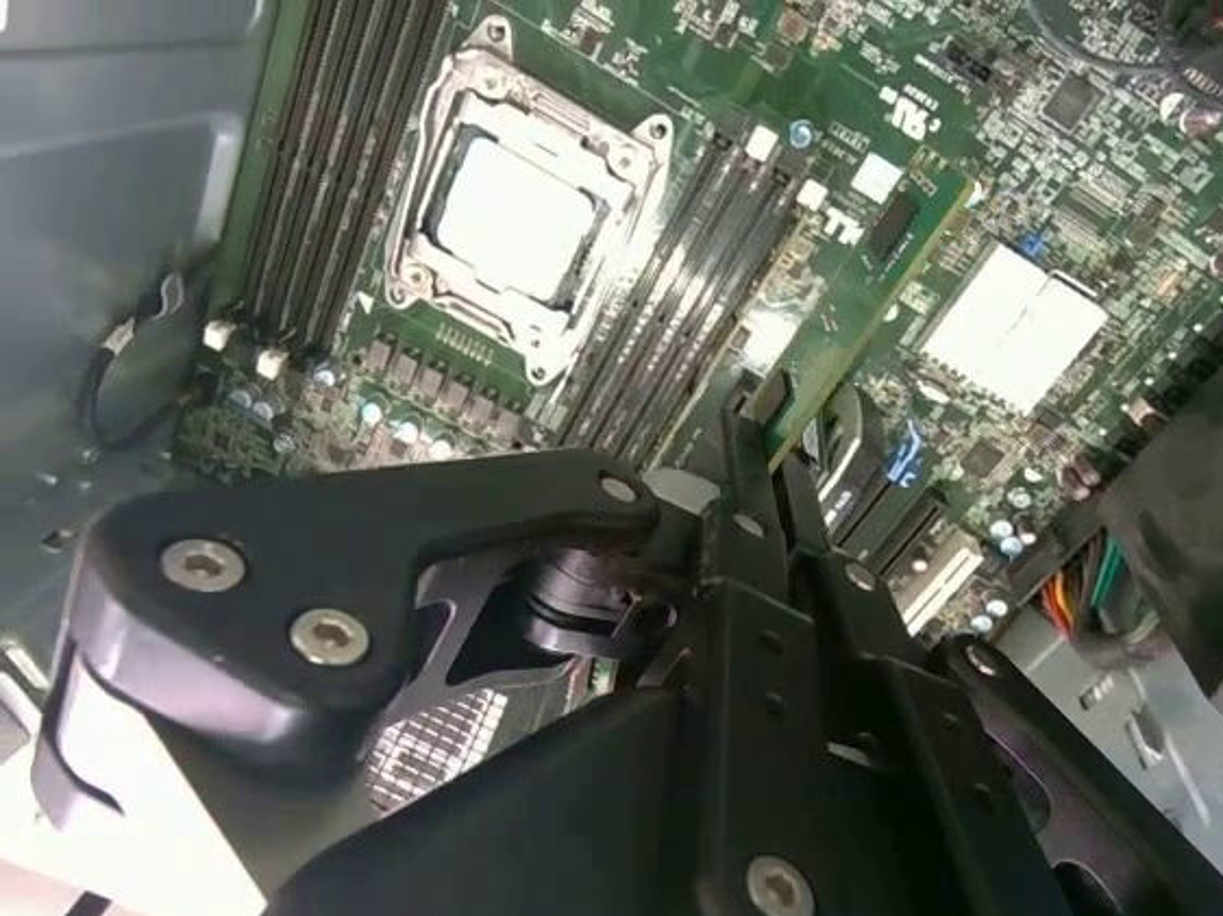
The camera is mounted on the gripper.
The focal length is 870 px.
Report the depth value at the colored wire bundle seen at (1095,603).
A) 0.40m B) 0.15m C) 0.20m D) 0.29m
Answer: D)
